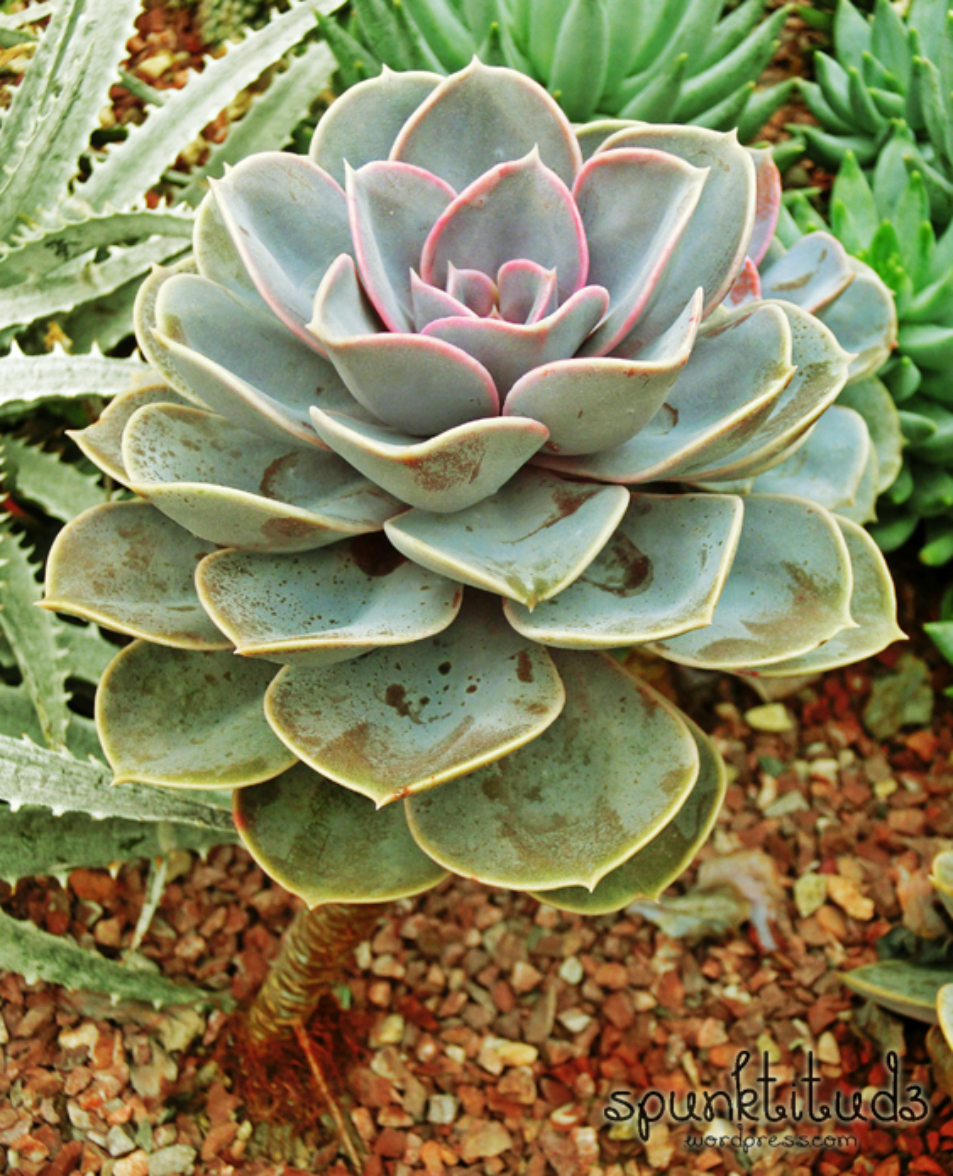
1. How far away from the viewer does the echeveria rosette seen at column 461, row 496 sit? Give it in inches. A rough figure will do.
About 14in
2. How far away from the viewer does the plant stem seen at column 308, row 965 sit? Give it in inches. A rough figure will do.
About 18in
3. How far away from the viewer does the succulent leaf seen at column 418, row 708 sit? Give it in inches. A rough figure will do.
About 15in
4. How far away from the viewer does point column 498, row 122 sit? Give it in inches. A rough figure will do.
About 16in
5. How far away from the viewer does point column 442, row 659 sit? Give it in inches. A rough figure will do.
About 15in
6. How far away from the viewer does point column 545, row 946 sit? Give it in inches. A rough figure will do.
About 22in
